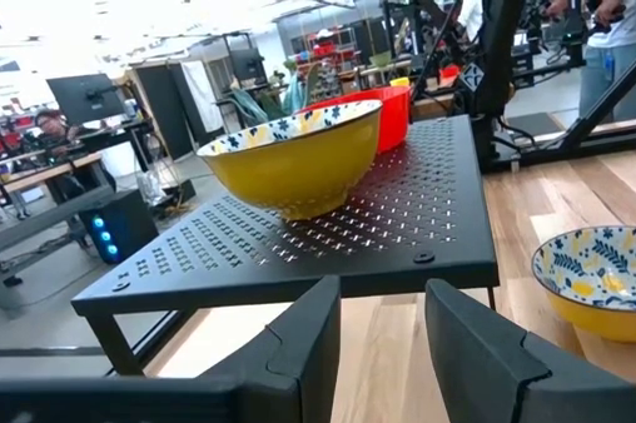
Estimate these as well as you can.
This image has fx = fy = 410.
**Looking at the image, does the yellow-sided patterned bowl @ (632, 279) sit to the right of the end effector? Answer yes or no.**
yes

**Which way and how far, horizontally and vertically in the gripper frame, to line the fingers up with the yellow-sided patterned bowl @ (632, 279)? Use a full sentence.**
The sideways and vertical offset from the gripper's axis to the yellow-sided patterned bowl @ (632, 279) is 8.8 in to the right and 3.9 in down.

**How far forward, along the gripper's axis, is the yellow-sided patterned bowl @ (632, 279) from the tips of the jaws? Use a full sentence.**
Depth-wise, along the approach, the yellow-sided patterned bowl @ (632, 279) lies in front of the fingers by 8.2 in.

